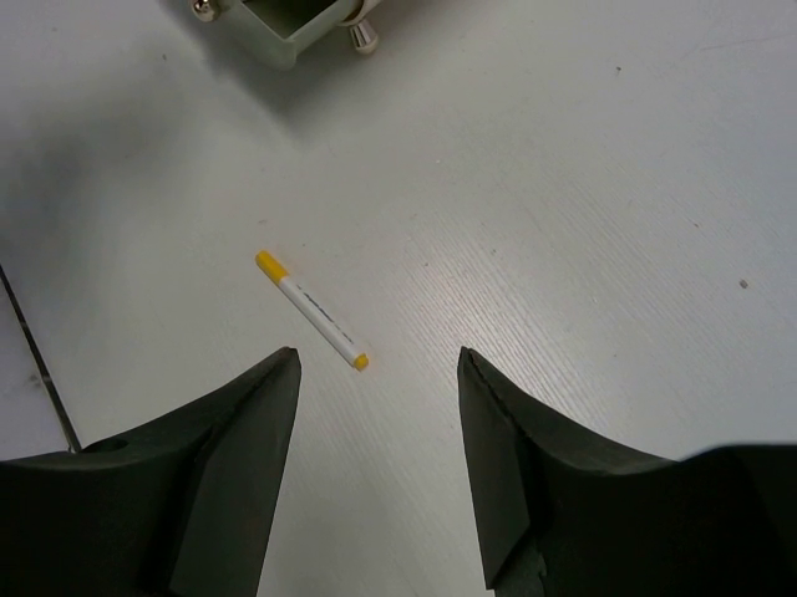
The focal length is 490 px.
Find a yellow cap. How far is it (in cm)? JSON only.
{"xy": [272, 268], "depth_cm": 37.9}
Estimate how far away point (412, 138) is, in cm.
41.1
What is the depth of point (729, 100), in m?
0.40
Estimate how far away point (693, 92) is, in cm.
40.8
